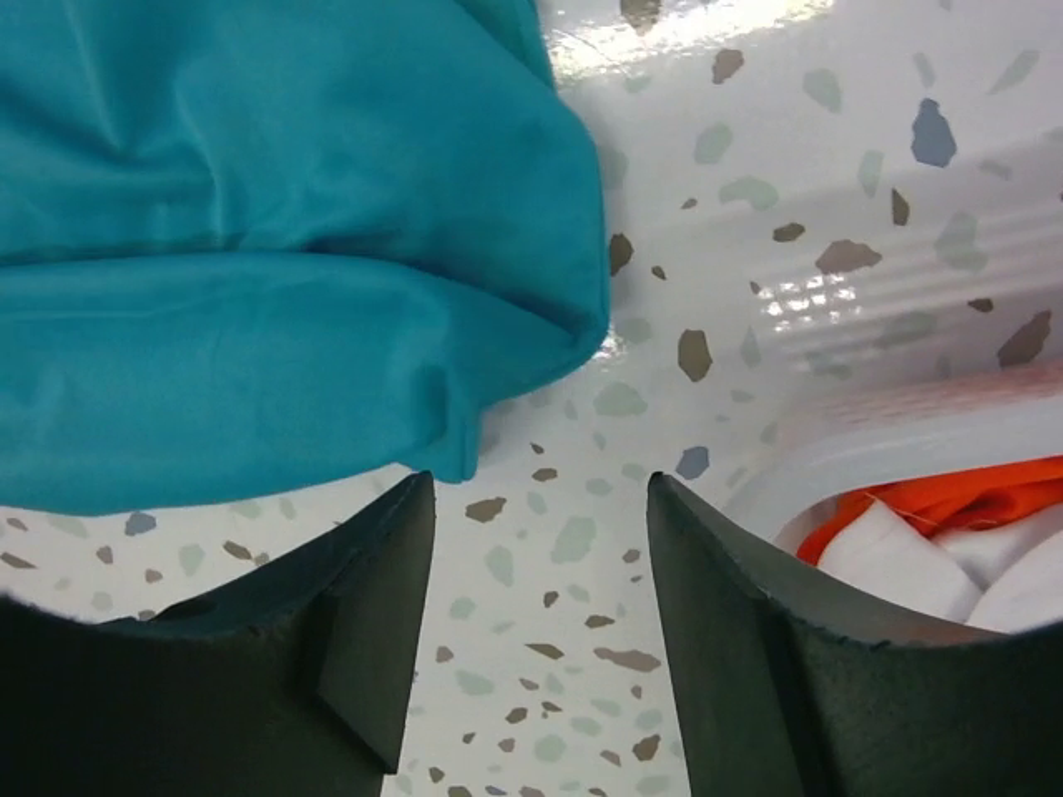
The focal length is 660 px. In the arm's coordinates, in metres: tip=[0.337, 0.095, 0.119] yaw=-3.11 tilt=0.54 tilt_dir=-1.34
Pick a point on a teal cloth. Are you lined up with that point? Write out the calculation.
Teal cloth: pixel (304, 236)
Where the gripper would land: (573, 364)
Error right in the image ≈ -0.095 m
Error up in the image ≈ 0.046 m
Image right, in the arm's axes = (cos(yaw), sin(yaw)) = (cos(-3.11), sin(-3.11)) = (-1.000, -0.032)
Image up, in the arm's axes = (-sin(yaw), cos(yaw)) = (0.032, -1.000)
Move = error right * image right + error up * image up = -0.095 * (-1.000, -0.032) + 0.046 * (0.032, -1.000) = (0.096, -0.043) m
Target = tip + move = (0.337, 0.095) + (0.096, -0.043) = (0.433, 0.052) m
Length of the move = sqrt(0.096^2 + (-0.043)^2) = 0.105 m
Lined up (within 0.02 m)? 0.105 >= 0.02, so no
